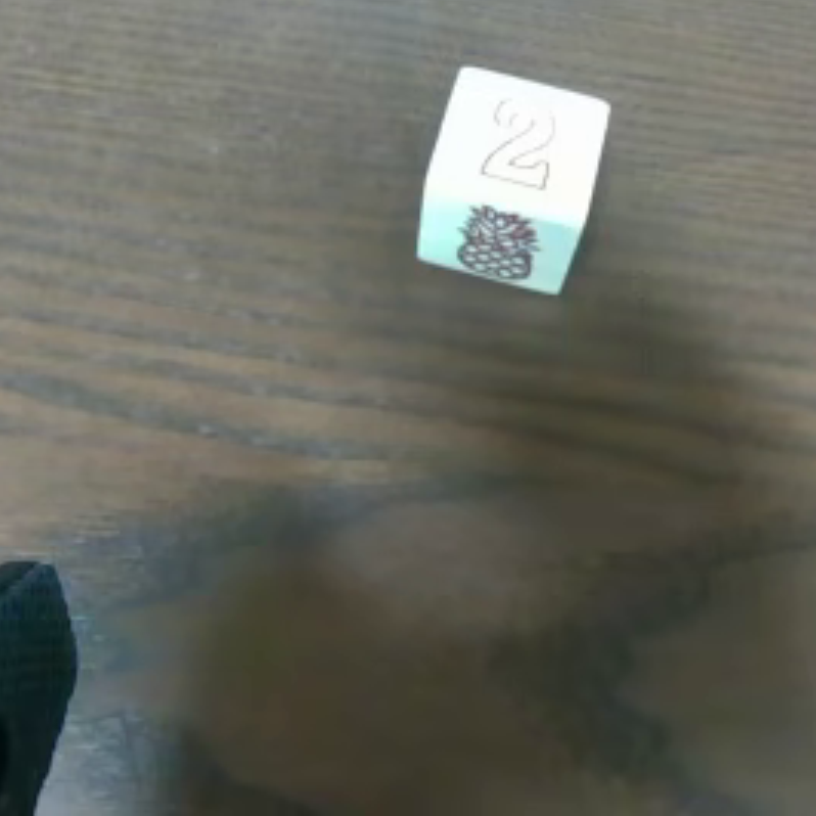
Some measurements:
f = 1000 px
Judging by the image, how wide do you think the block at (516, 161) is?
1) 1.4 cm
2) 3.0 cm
2
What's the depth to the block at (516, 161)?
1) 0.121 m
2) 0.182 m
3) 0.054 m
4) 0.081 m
2
